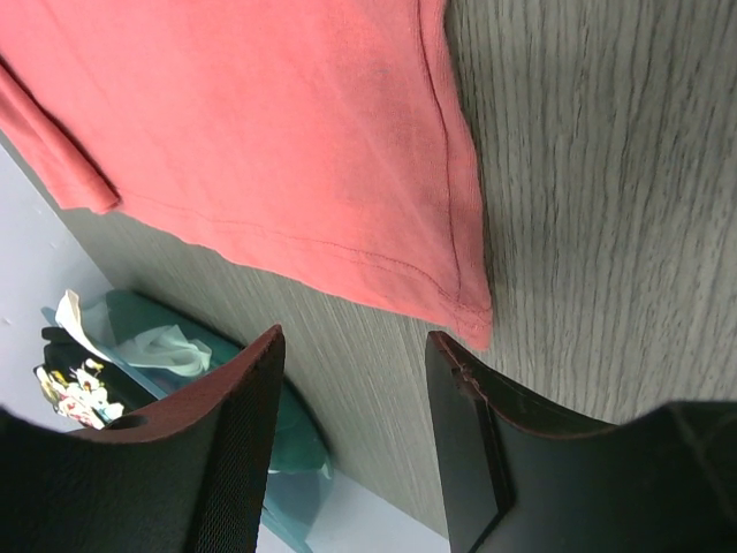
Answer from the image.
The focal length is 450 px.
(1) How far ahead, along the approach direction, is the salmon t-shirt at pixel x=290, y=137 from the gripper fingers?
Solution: 6.8 centimetres.
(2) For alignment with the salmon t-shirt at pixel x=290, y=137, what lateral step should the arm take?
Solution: 2.6 centimetres to the left.
